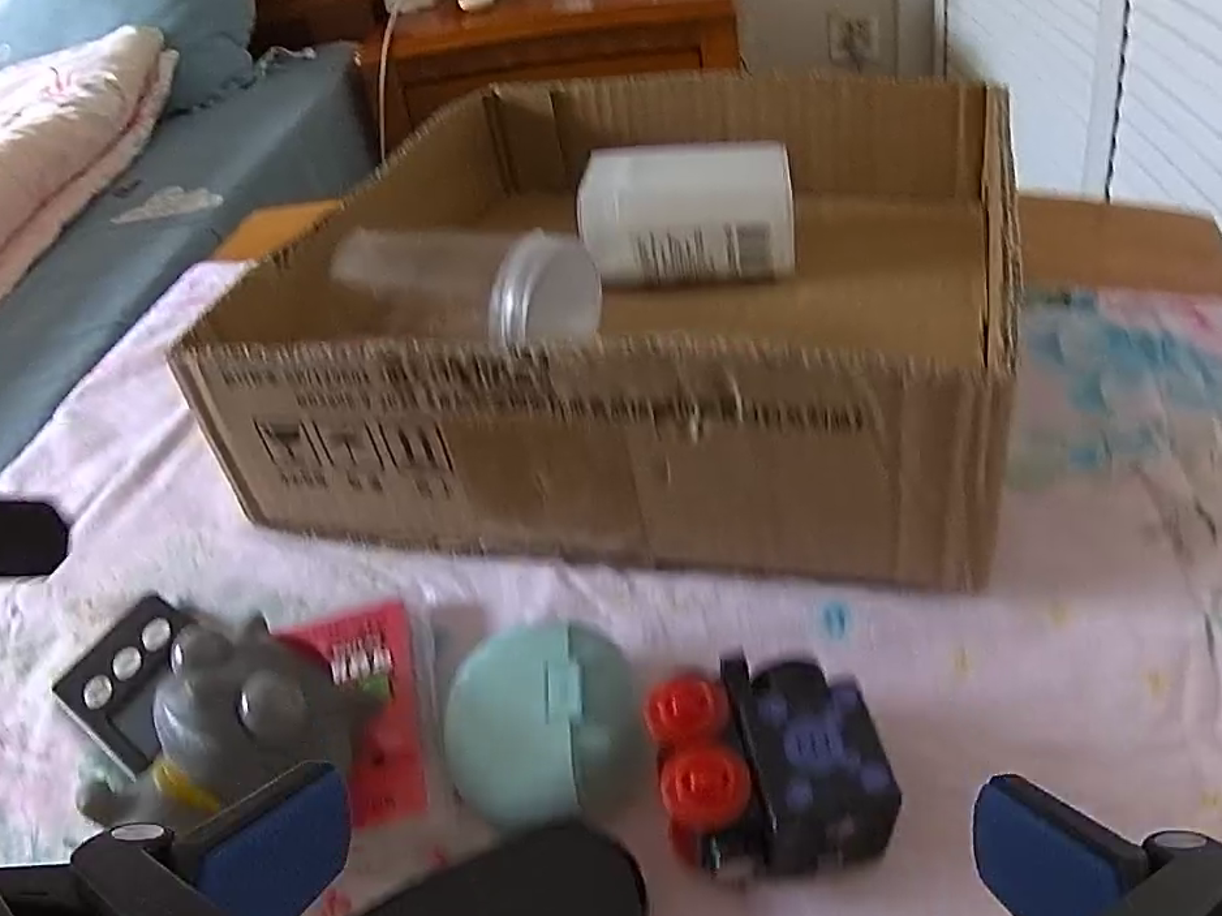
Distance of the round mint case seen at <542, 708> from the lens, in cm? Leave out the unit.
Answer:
23.4
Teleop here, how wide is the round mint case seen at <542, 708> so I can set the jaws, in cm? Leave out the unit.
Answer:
5.0
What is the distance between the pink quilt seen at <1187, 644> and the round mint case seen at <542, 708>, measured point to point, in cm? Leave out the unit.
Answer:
17.7
